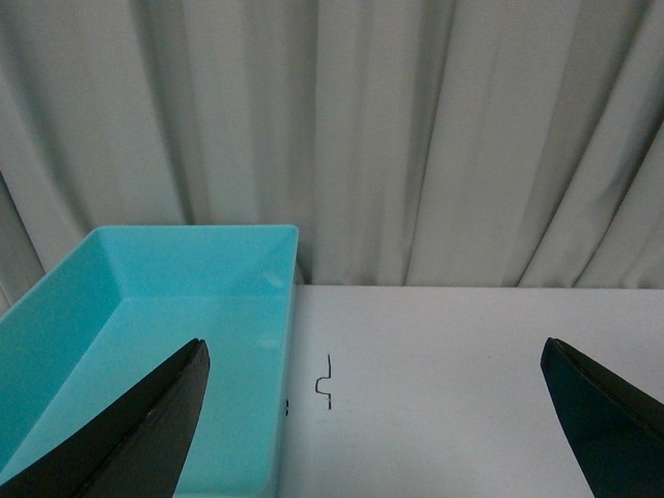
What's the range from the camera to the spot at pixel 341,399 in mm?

404 millimetres

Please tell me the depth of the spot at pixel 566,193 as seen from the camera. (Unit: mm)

481 millimetres

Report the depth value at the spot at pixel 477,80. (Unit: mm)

405 millimetres

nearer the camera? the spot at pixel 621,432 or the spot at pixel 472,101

The spot at pixel 621,432

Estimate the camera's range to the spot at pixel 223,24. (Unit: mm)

380 millimetres

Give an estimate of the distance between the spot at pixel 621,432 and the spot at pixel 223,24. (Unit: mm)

420 millimetres

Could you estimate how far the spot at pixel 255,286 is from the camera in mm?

525 millimetres

